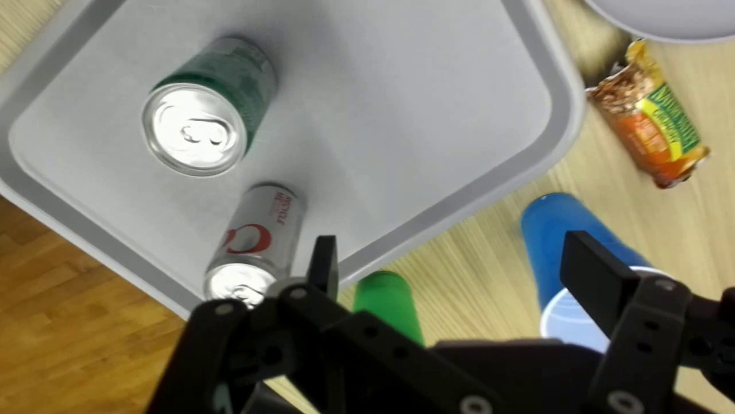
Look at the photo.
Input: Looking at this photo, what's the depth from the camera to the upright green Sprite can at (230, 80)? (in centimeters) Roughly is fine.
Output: roughly 22 centimeters
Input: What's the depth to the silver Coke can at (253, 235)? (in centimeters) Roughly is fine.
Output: roughly 29 centimeters
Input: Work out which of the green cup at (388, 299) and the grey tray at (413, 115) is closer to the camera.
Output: the grey tray
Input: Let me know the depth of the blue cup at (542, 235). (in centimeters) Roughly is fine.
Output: roughly 34 centimeters
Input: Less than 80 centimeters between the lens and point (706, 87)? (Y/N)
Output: Y
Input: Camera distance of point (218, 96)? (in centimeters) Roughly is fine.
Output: roughly 21 centimeters
